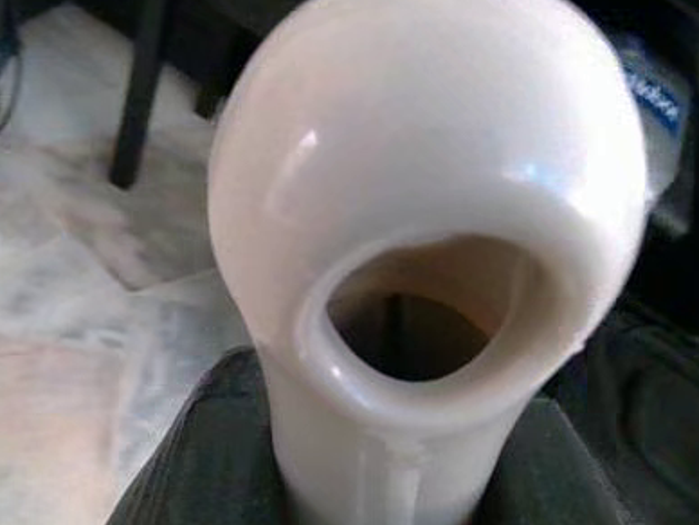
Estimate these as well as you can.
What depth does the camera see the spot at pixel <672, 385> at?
The spot at pixel <672, 385> sits about 97.5 centimeters away.
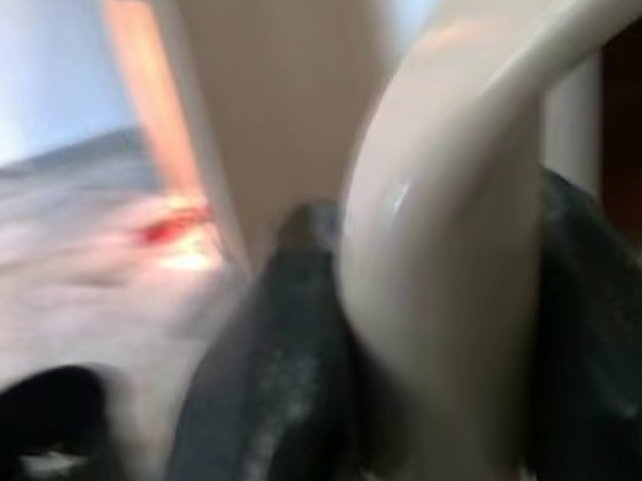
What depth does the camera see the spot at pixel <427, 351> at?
The spot at pixel <427, 351> sits about 6.4 centimeters away.
